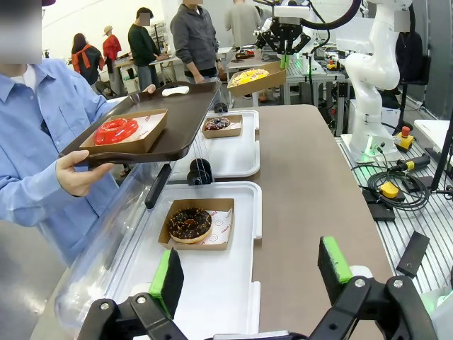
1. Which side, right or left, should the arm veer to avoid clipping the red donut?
right
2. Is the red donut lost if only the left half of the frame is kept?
no
